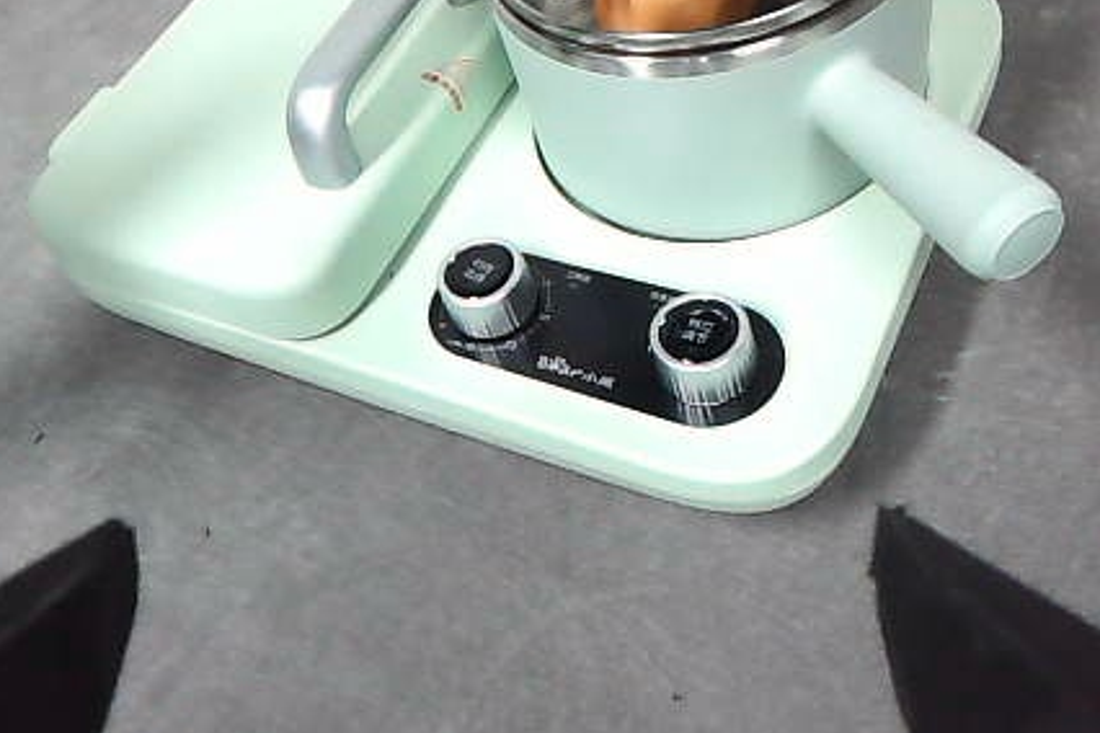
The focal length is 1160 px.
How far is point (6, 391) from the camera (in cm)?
55.3
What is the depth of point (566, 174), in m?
0.442
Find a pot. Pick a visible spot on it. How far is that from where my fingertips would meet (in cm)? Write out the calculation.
Where the fingertips would meet: pixel (512, 554), depth ≈ 12.3 cm
Pot: pixel (737, 130), depth ≈ 37.9 cm
Ahead = object depth - fingertip depth = 37.9 - 12.3 = 25.6 cm
Right of the fingertips ≈ 7.5 cm
Down from the fingertips ≈ -7.7 cm
Distance = sqrt(ahead^2 + right^2 + down^2) = sqrt(25.6^2 + 7.5^2 + (-7.7)^2) = 27.8 cm
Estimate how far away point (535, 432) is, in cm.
40.4
